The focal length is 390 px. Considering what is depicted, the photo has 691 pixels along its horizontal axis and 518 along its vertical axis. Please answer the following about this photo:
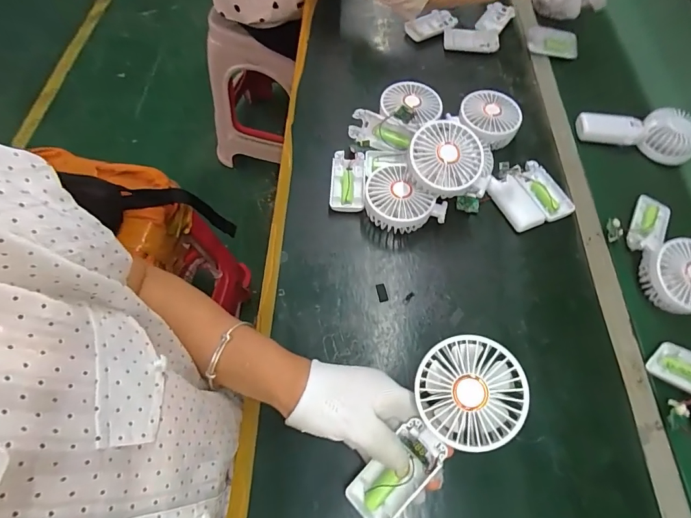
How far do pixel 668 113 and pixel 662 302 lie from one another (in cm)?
32.0

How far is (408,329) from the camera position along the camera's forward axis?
1.449ft

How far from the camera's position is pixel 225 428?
1.118ft

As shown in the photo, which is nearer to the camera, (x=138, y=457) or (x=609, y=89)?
(x=138, y=457)

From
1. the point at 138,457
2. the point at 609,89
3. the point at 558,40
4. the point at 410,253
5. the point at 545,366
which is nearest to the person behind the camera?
the point at 138,457

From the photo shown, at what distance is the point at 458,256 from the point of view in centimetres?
47.8

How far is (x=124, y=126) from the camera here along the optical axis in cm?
152.9

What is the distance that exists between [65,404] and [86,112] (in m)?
1.632

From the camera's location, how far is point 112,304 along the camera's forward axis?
28.4 centimetres

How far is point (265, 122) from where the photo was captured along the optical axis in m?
1.644

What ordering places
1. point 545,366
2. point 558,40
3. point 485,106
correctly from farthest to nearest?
1. point 558,40
2. point 485,106
3. point 545,366

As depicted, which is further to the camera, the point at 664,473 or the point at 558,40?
the point at 558,40

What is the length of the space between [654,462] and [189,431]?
43.9 cm

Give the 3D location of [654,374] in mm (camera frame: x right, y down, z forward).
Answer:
(350, 131, 410)

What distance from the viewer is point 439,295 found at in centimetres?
45.6

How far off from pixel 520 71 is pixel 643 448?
1.908ft

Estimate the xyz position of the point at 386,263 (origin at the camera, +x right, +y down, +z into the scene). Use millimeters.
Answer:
(52, 6, 478)

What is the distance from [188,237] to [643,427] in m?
0.761

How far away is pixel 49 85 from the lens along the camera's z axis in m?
1.506

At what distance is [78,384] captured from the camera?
23.0 centimetres

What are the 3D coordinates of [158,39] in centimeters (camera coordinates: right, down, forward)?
(-77.2, -91.6, 170.2)

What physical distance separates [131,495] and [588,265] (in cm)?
51.4

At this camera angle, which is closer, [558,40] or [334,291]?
[334,291]
